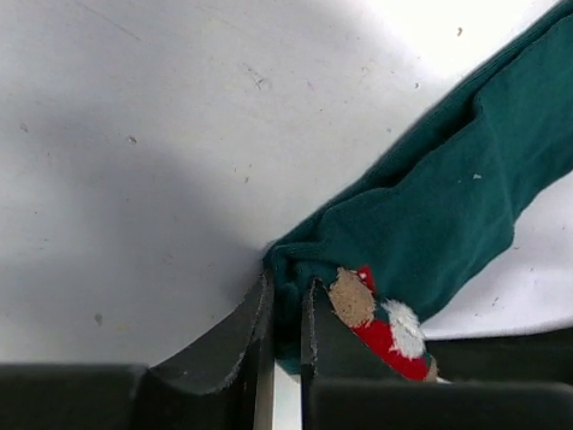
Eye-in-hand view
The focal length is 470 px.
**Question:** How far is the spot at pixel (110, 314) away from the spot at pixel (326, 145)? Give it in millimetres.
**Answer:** 80 mm

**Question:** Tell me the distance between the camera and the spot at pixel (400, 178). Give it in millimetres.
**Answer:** 164 mm

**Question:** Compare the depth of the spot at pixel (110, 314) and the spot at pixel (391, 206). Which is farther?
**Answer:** The spot at pixel (391, 206)

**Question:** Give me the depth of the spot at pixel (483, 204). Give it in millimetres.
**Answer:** 180 mm

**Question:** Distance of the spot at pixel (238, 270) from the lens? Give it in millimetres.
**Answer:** 150 mm

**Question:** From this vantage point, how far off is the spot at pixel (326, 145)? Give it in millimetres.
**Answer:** 147 mm

